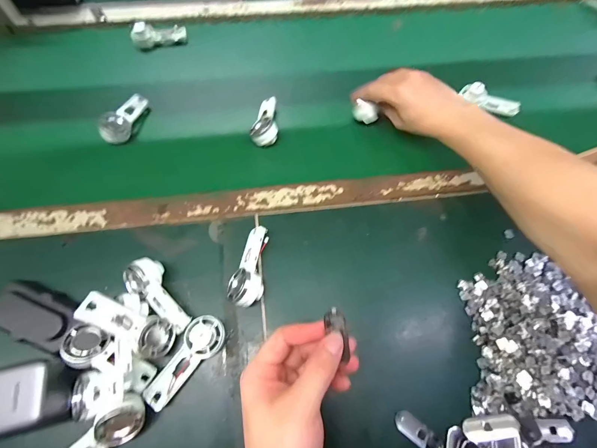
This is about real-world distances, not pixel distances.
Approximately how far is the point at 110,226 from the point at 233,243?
0.533ft

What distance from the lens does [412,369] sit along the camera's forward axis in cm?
31.6

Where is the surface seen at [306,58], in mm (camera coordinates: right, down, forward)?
(16, -329, 561)

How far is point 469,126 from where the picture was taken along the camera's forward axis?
0.335m

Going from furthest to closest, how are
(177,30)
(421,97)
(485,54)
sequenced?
(485,54), (177,30), (421,97)

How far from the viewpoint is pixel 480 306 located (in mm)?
330

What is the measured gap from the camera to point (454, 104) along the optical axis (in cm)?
34.8

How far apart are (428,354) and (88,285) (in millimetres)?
401

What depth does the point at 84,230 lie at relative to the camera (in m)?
0.358

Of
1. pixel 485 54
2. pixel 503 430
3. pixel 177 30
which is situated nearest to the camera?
pixel 503 430

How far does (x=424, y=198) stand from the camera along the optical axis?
0.390 m

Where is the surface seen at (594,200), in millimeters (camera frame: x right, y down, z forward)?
(254, -20, 241)

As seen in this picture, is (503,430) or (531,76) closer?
(503,430)

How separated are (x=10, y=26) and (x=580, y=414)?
1.037 meters

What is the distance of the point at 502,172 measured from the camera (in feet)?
1.014

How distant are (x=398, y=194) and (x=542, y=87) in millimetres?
414

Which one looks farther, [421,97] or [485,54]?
[485,54]

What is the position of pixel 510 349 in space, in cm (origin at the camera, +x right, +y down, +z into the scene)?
(23.3, 13.8, 30.9)

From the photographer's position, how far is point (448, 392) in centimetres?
30.1

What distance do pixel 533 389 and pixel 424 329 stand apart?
0.116 meters

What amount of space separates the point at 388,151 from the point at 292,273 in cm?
29.0

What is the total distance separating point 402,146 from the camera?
479mm

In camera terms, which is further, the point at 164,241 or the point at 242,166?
the point at 242,166
